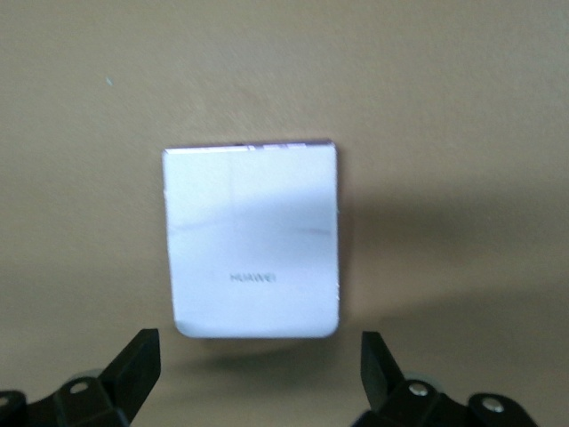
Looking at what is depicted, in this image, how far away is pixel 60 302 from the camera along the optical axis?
17.7 cm

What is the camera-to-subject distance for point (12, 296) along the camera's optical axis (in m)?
0.180

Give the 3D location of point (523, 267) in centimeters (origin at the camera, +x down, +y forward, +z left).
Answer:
(2.4, 15.3, -10.6)

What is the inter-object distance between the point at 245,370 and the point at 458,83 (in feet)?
0.546

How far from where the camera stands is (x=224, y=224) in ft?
0.481

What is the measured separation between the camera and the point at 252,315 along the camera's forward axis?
0.150 m

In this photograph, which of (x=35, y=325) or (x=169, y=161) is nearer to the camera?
(x=169, y=161)

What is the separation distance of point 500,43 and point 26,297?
0.845 ft

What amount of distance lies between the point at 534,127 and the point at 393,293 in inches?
3.71

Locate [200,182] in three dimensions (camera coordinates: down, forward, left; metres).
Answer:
(-0.014, 0.145, 0.036)

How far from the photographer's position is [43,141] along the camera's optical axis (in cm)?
16.9

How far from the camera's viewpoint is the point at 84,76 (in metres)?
0.163

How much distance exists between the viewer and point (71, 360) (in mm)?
181

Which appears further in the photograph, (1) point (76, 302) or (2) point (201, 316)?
(1) point (76, 302)

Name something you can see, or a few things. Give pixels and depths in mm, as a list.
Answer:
- phone (253, 241): 146 mm

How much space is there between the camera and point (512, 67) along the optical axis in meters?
0.144

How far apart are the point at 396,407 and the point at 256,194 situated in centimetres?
9.0

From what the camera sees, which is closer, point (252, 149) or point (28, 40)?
point (252, 149)
